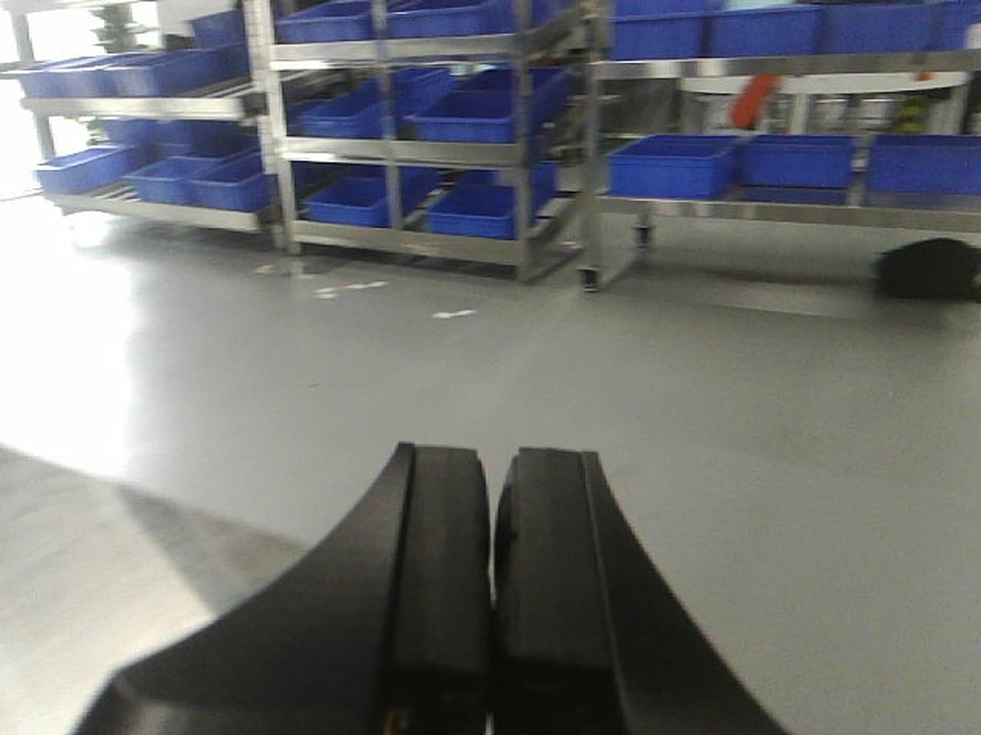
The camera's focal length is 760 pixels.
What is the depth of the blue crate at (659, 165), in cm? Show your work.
Physical span ≈ 44.5 cm
Opposite edges: (609, 164), (734, 168)
Apparent span = √((734 − 609)² + (168 − 164)²) = 125 px
Depth = focal length × physical span ÷ apparent span = 760 × 44.5 ÷ 125 = 270.6 cm
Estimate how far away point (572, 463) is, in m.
0.111
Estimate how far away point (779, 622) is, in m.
1.308
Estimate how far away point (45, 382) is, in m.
2.413
